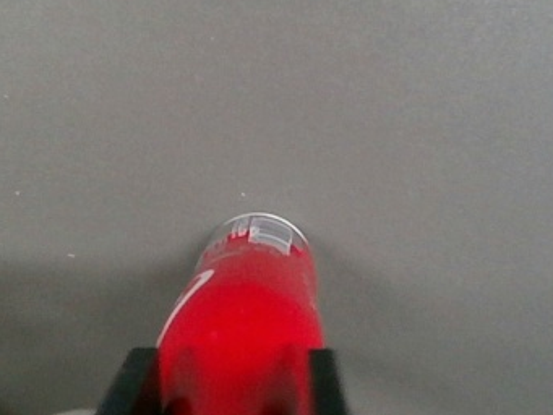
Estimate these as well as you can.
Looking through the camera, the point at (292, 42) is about 278 mm away.
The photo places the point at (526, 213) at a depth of 293 mm.
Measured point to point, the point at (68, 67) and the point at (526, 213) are 222 mm apart.
